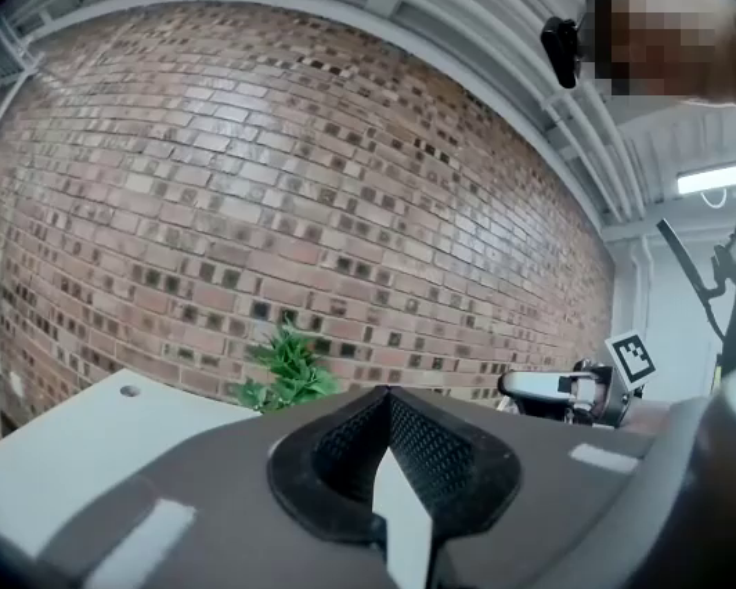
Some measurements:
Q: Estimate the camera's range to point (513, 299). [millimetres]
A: 852 mm
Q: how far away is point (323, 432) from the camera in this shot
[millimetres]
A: 68 mm
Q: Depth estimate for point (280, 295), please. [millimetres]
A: 551 mm
